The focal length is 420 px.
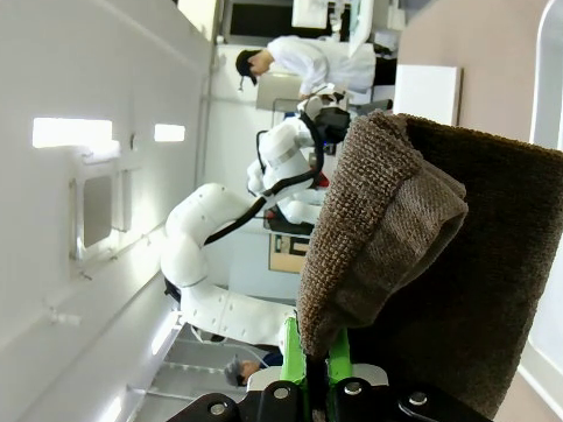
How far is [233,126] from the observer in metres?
5.950

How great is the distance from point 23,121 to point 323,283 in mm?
2570

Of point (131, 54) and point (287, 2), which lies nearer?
point (131, 54)

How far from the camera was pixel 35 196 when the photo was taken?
7.587ft

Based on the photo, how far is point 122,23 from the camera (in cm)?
321.5

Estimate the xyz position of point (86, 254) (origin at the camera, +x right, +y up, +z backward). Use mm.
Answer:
(-1468, -325, -2979)

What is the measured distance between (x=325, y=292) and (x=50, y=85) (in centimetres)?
279.8

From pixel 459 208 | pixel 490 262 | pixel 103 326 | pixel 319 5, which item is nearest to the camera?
pixel 459 208

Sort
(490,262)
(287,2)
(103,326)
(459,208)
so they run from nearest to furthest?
(459,208) → (490,262) → (103,326) → (287,2)

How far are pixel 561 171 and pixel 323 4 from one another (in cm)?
521.9

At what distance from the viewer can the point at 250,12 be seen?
593.7cm

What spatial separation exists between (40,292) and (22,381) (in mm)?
584

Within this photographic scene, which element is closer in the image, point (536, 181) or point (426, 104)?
point (536, 181)

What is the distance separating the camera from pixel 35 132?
225.0 cm

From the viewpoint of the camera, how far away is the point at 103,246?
3282mm

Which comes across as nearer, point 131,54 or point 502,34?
point 502,34

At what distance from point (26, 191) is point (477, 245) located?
2621 mm

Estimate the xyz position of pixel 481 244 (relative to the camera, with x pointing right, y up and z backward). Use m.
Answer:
(0.062, -0.010, -0.121)

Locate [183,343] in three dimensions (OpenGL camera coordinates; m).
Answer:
(-1.212, -1.617, -4.982)

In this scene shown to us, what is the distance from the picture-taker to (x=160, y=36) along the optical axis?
406.9cm

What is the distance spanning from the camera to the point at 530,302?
0.124 meters

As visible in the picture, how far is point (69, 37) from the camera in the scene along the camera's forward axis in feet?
8.060

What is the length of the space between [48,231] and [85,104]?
0.978 meters
